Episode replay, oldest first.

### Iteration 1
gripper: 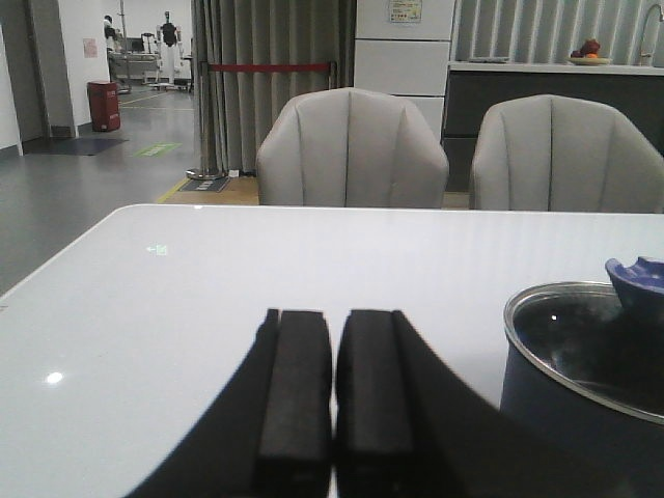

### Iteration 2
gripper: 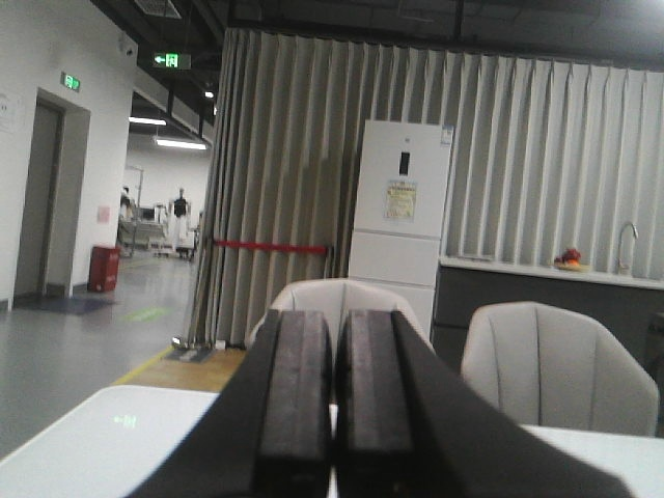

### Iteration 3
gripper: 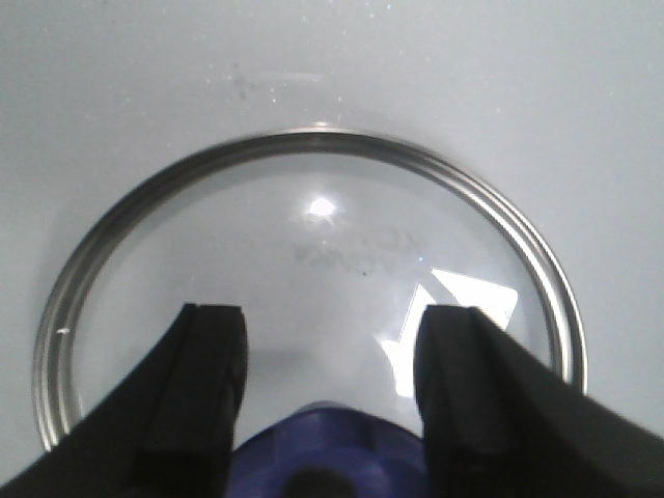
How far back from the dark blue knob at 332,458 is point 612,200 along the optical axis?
4.8 cm

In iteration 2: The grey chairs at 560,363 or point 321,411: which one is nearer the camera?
point 321,411

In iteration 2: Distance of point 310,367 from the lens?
9.1 cm

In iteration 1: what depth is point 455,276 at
63.3 cm

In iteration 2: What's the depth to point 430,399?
7.9 cm

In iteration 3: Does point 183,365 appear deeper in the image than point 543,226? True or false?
false

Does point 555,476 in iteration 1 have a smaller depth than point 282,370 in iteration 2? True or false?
true

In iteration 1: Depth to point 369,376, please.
9.2 cm

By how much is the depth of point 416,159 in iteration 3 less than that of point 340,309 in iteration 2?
122.3 cm

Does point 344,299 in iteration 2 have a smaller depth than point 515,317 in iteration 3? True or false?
false

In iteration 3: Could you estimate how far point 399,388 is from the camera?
17.7 cm

